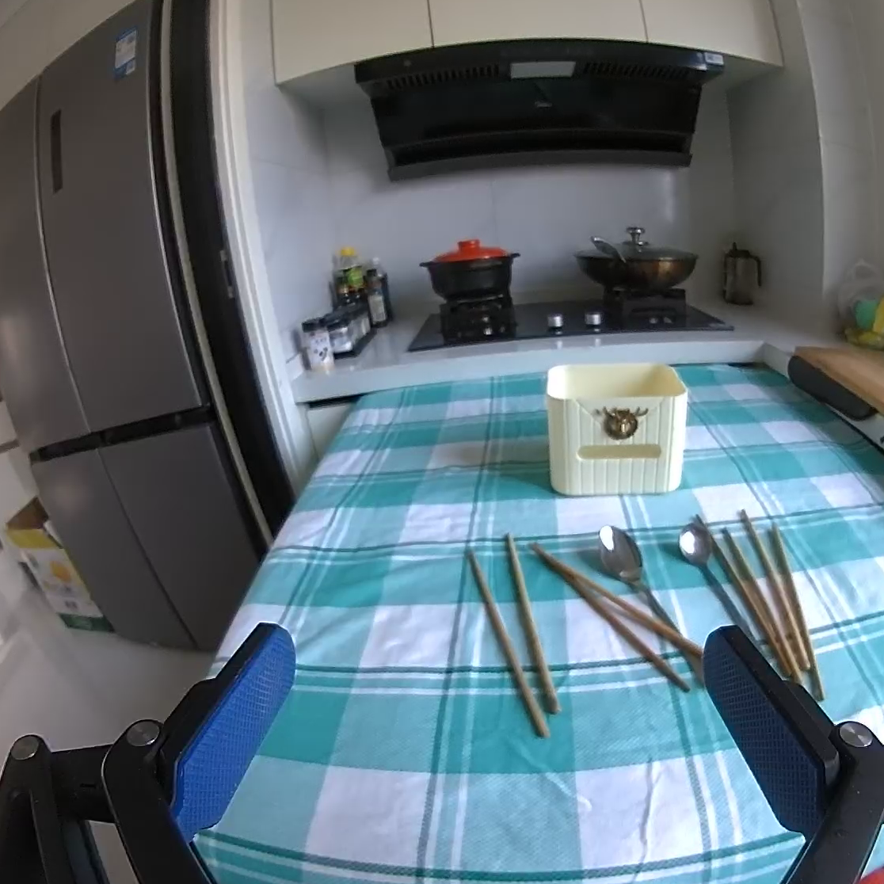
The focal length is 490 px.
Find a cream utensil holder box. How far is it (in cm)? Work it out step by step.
Location: (616, 421)
Edge pixels: (549, 430), (685, 428)
Apparent size = √((685 − 549)² + (430 − 428)²) = 136 px
Physical size ≈ 15.8 cm
Distance from the camera = focal length × physical size ÷ apparent size = 490 × 15.8 ÷ 136 = 56.9 cm
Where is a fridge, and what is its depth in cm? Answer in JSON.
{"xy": [110, 360], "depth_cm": 85.3}
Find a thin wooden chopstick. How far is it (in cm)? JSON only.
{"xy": [493, 610], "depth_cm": 43.5}
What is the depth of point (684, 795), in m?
0.256
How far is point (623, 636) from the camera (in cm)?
39.2
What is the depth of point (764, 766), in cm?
7.4
